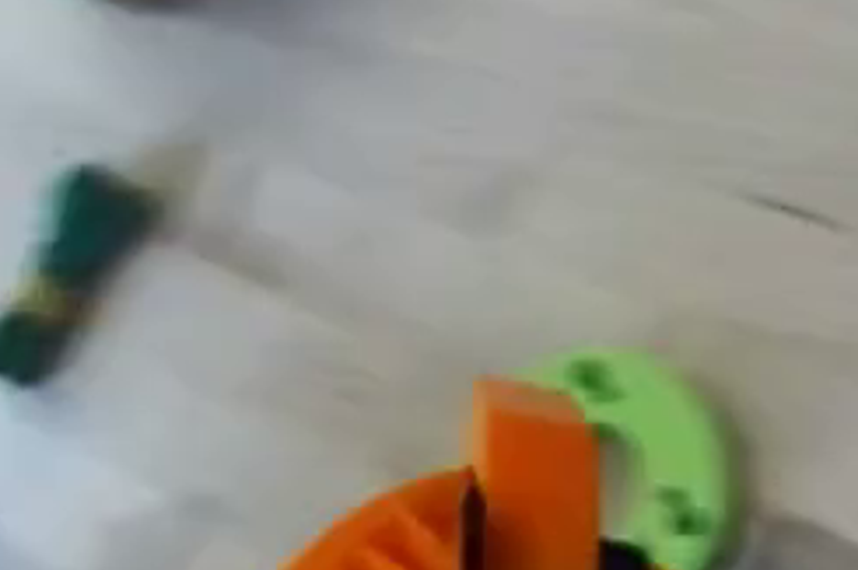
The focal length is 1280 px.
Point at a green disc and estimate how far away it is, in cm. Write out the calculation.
Pixel: (628, 389)
Edges: (592, 347), (717, 562)
Size in pixels = sqrt((717 - 592)^2 + (562 - 347)^2) = 249 px
Actual size ≈ 7.9 cm
Depth = focal length * actual size / size in pixels = 1280 * 7.9 / 249 = 40.6 cm
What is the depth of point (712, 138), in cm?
42.9
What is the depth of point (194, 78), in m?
0.53
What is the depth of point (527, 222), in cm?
45.1
